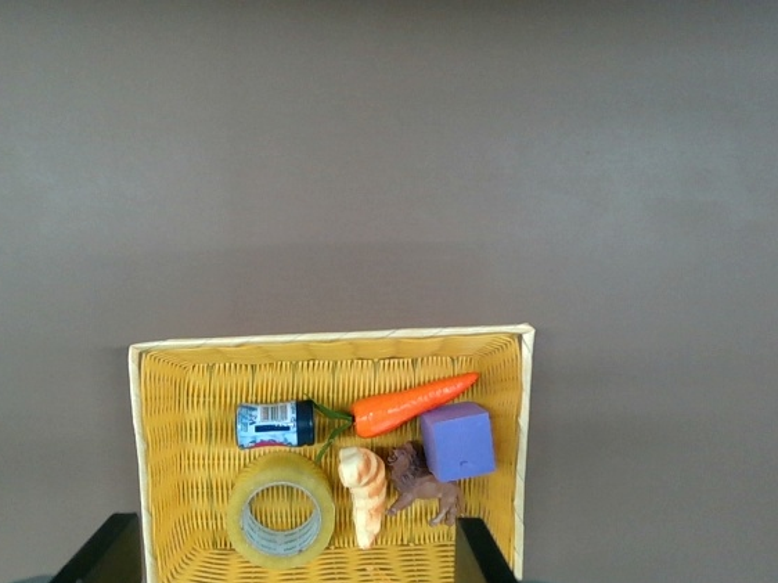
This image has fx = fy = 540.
1. With zero at the image's left edge, would a horizontal ruler reading at the tape at (272, 547) exceed one at the purple block at (456, 429)?
no
2. Using top-left origin pixel coordinates, which of the tape at (272, 547) or the toy carrot at (377, 414) has the maximum vertical coordinate?
the tape
3. After a horizontal flip of this photo, the purple block at (456, 429) would be on which side of the gripper: right or left?
left
4. If you had to nudge the toy carrot at (377, 414) out of the gripper's reach, which direction, right or left, in the camera frame would you nudge it?
right
